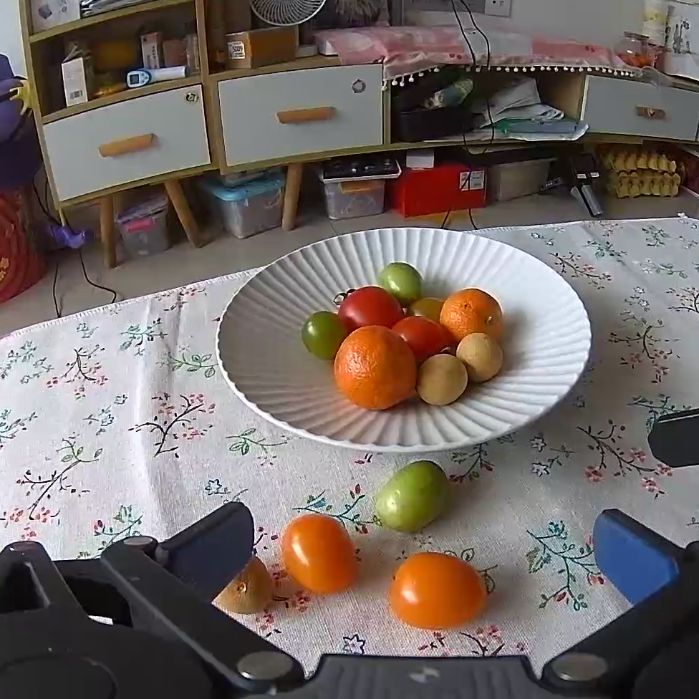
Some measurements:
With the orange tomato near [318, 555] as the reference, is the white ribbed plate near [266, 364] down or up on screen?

up

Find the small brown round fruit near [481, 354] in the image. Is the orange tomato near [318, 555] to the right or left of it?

left

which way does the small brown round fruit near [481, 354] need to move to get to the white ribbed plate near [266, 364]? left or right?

left

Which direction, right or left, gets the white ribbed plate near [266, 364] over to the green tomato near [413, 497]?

right

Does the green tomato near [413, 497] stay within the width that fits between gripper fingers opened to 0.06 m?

yes

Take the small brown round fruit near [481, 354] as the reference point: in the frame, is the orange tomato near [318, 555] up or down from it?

down

